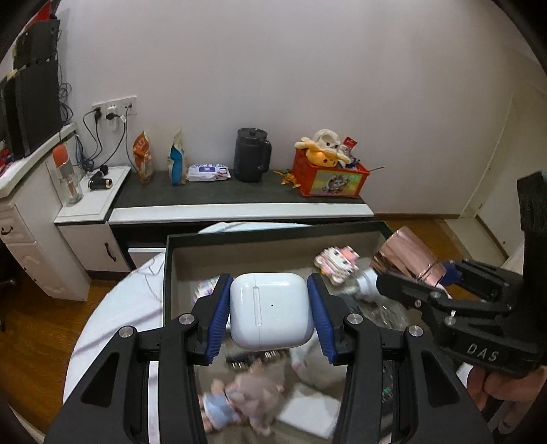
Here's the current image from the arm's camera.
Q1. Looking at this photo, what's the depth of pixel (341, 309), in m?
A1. ~0.083 m.

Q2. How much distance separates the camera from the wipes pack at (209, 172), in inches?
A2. ~36.5 in.

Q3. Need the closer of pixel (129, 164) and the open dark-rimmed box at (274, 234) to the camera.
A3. The open dark-rimmed box at (274, 234).

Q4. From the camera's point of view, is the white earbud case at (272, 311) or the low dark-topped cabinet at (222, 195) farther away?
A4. The low dark-topped cabinet.

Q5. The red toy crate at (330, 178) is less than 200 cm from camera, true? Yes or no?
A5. Yes.

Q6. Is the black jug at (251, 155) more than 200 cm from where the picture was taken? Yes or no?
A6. No.

